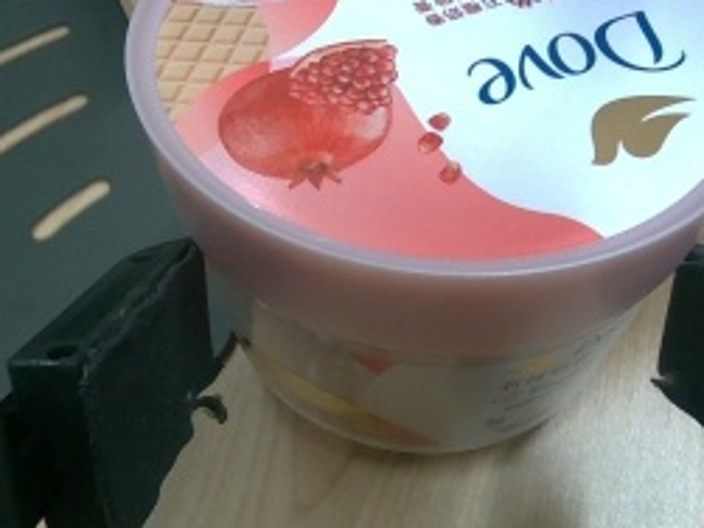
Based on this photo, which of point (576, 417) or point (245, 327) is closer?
point (245, 327)

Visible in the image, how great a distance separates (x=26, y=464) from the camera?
0.066m

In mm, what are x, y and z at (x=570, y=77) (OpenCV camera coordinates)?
(28, -24, 76)

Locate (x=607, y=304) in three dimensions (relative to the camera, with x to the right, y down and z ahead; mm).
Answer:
(31, 5, 72)

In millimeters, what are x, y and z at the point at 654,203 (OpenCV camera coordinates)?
(34, -7, 66)

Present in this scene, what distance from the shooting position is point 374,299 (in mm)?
68

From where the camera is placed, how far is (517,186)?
0.068 m

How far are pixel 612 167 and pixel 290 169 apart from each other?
3.7 centimetres

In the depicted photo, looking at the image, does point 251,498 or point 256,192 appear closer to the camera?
point 256,192

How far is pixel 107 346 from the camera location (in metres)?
0.069

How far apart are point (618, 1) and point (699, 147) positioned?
26 millimetres

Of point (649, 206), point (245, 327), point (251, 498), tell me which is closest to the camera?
point (649, 206)

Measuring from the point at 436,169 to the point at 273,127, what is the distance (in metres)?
0.020

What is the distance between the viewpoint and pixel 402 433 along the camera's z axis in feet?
0.332

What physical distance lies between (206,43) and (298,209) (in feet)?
0.094

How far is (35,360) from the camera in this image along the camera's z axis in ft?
0.214

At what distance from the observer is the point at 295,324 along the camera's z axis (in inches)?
3.16

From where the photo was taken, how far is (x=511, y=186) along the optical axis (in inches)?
2.68

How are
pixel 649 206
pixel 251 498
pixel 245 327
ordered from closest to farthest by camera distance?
pixel 649 206 < pixel 245 327 < pixel 251 498

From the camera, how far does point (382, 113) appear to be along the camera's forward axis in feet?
0.241

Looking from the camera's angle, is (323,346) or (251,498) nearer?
(323,346)

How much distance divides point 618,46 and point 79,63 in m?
0.183
